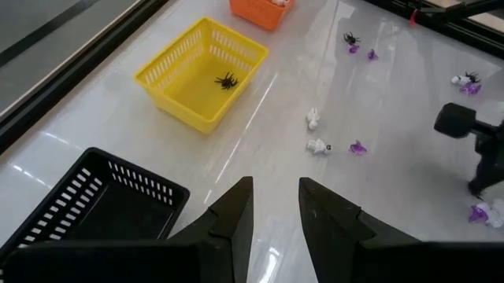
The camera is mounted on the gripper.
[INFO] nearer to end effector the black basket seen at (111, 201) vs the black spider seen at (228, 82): the black basket
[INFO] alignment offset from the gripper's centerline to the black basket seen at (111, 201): left 0.166 m and down 0.098 m
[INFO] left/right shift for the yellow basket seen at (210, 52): left 0.079 m
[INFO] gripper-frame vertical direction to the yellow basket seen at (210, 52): up
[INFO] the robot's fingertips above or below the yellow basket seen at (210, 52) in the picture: below
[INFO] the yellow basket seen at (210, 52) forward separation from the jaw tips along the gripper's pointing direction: 0.326 m
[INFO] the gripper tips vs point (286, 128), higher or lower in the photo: lower
